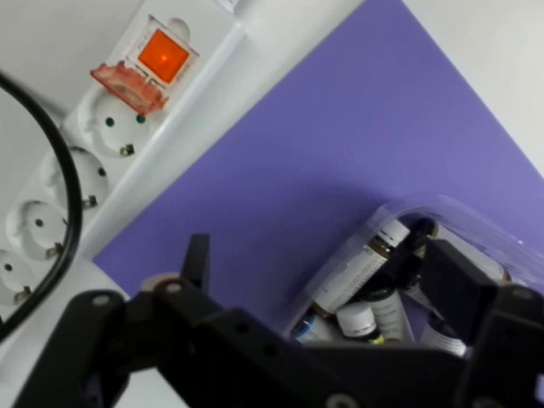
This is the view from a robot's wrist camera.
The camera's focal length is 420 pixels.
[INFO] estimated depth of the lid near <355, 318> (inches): 10.1
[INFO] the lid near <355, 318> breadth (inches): 0.8
